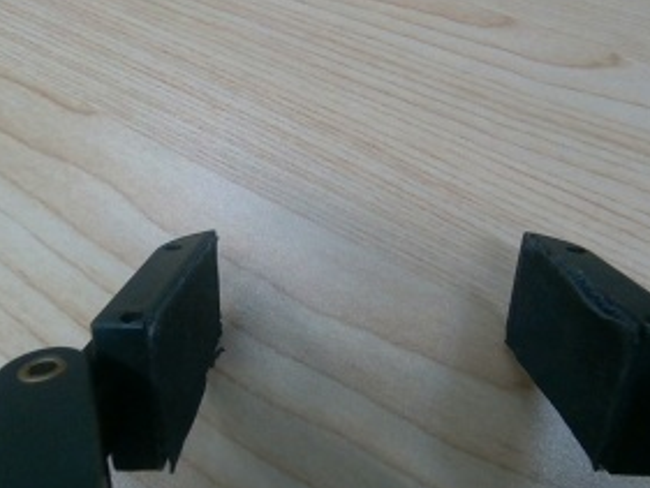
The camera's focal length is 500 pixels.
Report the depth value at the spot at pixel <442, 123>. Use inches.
about 5.3 inches
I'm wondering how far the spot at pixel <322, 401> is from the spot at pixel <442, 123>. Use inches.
about 3.1 inches
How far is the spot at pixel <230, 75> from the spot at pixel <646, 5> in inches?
about 5.3 inches
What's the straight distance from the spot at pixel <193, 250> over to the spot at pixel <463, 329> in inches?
about 2.3 inches
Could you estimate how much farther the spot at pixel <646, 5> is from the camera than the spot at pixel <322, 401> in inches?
about 2.4 inches
